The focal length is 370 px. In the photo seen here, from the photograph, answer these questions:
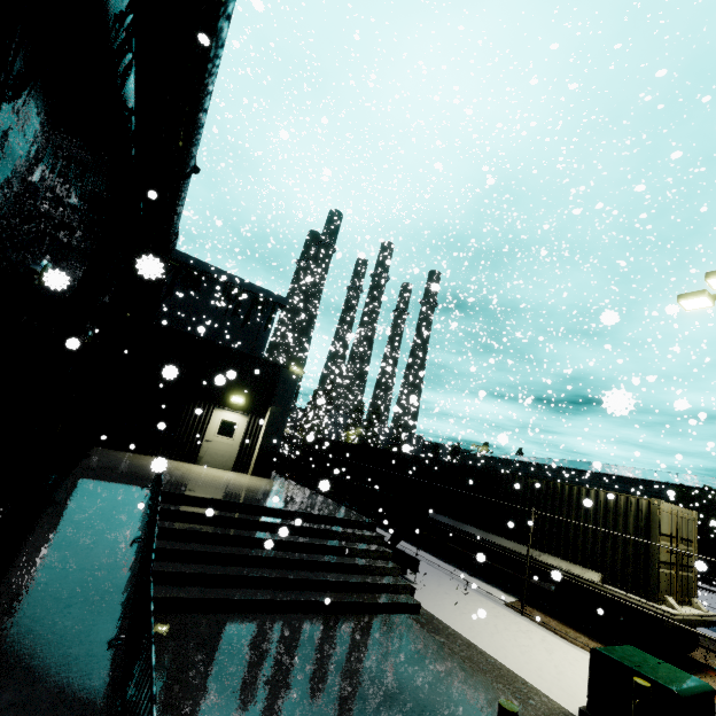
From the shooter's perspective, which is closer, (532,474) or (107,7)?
(107,7)

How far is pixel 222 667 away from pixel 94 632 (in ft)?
6.10

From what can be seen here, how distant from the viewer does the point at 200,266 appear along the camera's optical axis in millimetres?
30518

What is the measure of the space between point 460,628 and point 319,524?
14.5 ft

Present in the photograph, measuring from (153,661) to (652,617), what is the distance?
11980 mm

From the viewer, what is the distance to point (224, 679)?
5123 millimetres

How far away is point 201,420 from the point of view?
15.4 meters

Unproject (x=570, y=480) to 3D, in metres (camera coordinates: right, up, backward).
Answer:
(25.00, -14.42, -43.01)

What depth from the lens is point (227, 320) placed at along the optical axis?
32342 millimetres

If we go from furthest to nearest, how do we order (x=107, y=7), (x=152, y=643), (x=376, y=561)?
(x=376, y=561), (x=107, y=7), (x=152, y=643)

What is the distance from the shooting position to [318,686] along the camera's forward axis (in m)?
5.46

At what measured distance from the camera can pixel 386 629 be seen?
7.91 m

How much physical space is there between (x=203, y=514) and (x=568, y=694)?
848 cm

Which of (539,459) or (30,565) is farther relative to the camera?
(539,459)

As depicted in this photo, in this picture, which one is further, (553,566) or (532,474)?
(532,474)

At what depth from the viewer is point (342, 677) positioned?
230 inches

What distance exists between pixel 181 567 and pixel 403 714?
471cm

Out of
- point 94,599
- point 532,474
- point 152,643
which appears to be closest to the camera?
point 152,643

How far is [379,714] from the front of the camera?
5.18 m

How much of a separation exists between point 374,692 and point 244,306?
31071 mm

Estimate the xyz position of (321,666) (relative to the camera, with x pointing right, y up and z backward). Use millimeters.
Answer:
(-595, -5030, -6004)

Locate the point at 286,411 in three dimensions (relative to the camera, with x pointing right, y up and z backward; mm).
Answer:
(-3357, -2503, -17144)

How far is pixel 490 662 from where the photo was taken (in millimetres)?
7588
